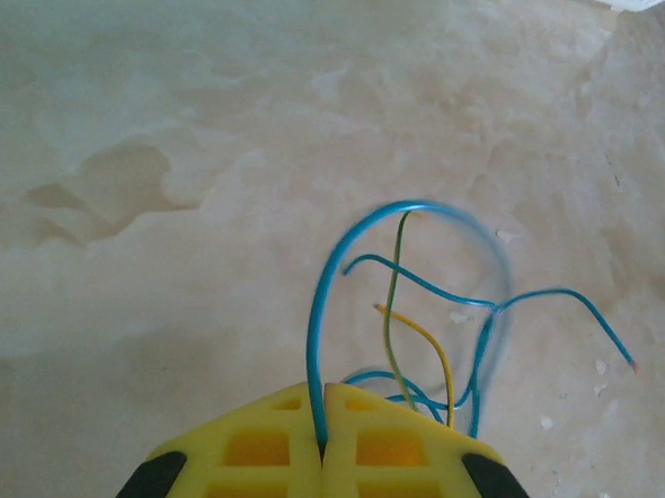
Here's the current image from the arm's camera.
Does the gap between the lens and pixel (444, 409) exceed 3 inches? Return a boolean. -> True
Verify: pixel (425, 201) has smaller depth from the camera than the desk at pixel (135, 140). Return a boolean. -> False
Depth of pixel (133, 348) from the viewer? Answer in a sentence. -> In camera coordinates, pixel (133, 348) has a depth of 11.6 centimeters.
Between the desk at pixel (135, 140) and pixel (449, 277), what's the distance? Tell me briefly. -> Straight-line distance, the desk at pixel (135, 140) to pixel (449, 277): 12.3 centimeters.
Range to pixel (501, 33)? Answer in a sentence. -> The estimated depth of pixel (501, 33) from the camera is 25.7 centimeters.
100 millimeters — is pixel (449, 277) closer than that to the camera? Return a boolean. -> False
